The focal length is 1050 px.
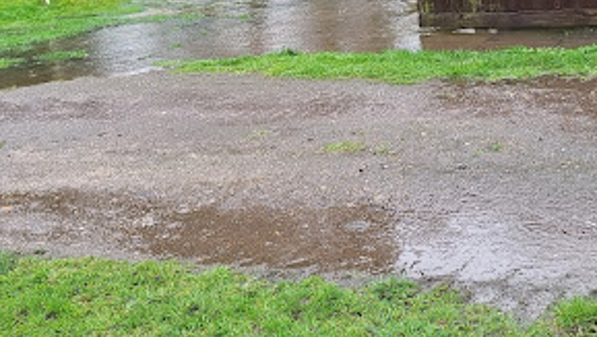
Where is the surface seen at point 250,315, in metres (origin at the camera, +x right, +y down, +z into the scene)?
(-0.19, 0.58, 4.20)

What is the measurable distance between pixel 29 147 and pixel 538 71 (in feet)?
12.7

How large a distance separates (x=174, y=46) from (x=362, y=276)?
26.1 feet

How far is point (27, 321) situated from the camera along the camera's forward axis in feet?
14.3

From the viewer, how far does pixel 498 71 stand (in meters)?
8.23

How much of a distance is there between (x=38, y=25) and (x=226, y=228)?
419 inches

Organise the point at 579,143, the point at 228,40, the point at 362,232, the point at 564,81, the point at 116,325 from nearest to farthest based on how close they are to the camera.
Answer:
the point at 116,325 → the point at 362,232 → the point at 579,143 → the point at 564,81 → the point at 228,40

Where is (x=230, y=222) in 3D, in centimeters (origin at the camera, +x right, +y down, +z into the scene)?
(-35, 27, 540)

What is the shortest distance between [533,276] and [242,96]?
4581 millimetres

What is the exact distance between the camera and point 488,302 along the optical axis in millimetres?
4110

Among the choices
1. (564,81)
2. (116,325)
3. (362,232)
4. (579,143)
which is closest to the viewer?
(116,325)

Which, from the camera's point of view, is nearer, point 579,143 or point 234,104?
point 579,143

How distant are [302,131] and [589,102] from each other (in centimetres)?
192

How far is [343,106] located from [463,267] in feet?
11.1

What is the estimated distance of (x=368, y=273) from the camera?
14.9 feet

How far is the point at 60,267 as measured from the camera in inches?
196

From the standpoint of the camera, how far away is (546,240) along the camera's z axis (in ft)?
15.2

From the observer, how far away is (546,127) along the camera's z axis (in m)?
6.51

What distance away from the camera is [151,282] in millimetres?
4680

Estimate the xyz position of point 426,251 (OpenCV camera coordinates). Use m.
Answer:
(0.57, 0.36, 4.72)

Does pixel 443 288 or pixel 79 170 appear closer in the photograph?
pixel 443 288

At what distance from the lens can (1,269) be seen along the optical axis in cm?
503

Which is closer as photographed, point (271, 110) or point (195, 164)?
point (195, 164)
